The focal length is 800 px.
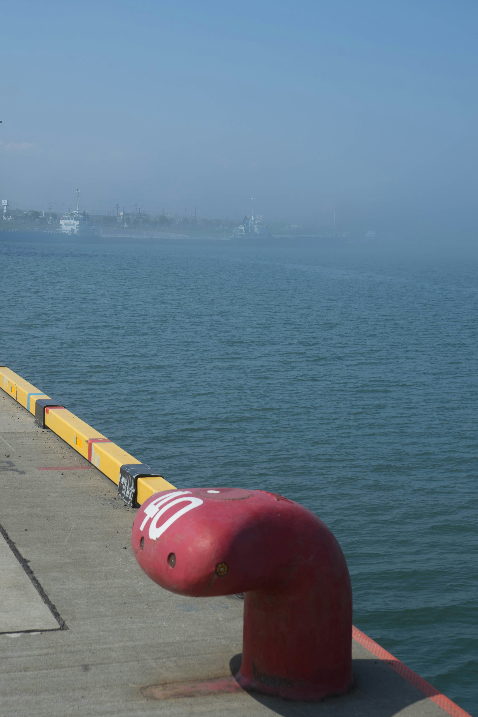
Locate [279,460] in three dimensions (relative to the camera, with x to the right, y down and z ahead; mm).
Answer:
(692, 1746, 13707)

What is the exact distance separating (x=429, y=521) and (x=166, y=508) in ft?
26.6

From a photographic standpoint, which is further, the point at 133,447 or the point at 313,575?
the point at 133,447

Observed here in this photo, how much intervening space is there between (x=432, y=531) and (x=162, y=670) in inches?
284

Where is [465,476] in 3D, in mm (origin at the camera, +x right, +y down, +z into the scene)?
(3767, 1964, 13434)

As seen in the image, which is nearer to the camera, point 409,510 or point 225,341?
point 409,510

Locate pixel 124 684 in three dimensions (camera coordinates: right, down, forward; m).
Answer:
(-0.60, 1.70, 4.20)

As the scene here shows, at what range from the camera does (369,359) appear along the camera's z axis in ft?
86.2

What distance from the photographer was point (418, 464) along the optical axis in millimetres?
13962

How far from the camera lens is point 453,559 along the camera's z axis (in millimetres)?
10028

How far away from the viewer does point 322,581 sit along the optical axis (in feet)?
12.8

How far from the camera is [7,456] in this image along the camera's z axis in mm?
8477

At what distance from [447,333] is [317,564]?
107 feet

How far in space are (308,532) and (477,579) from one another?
6.37 meters

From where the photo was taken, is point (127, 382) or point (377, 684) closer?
point (377, 684)

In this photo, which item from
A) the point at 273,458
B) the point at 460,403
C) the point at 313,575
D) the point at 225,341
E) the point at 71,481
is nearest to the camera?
the point at 313,575

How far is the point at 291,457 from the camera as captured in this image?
1396 cm

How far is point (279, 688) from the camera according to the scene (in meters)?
4.06

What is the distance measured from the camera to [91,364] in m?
23.2

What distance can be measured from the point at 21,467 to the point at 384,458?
7.78 meters

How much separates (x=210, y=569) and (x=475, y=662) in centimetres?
517

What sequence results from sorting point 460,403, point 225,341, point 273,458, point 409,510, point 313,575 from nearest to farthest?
point 313,575, point 409,510, point 273,458, point 460,403, point 225,341

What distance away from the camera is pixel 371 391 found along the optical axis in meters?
20.4
